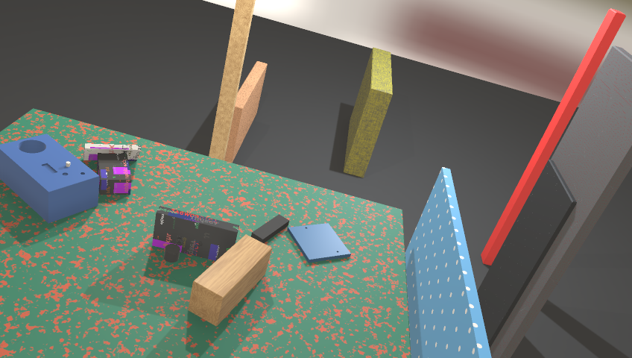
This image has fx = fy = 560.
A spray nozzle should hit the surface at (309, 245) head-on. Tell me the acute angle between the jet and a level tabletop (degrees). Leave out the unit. 90
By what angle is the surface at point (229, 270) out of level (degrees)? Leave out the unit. 0
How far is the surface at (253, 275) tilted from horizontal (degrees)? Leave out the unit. 90
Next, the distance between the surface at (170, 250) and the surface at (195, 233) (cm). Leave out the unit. 5.5
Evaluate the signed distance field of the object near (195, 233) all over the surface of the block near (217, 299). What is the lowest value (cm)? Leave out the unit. 0.8
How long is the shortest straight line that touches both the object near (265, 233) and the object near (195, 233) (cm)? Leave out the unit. 7.3
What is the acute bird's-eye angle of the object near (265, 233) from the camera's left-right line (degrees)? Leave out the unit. 58
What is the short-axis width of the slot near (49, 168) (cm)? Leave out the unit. 1.2
